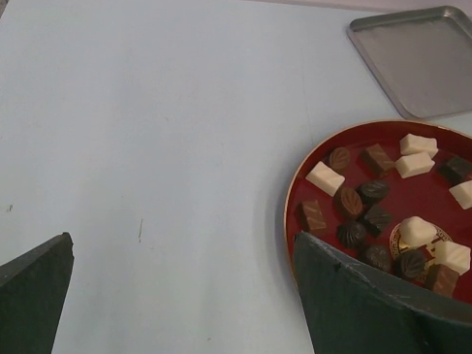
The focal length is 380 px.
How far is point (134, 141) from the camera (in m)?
0.440
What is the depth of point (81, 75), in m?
0.487
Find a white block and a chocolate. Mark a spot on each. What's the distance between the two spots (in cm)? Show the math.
White block: at (322, 176), depth ~ 40.6 cm
Chocolate: at (375, 158), depth ~ 41.9 cm
Difference across the image ~ 6.8 cm
Depth difference = 41.9 - 40.6 = 1.3 cm
Distance = sqrt(difference across the image**2 + depth difference**2) = sqrt(6.8**2 + 1.3**2) = 6.9 cm
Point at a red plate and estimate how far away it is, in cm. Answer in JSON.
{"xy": [423, 195], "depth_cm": 41.4}
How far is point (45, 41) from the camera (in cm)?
51.5
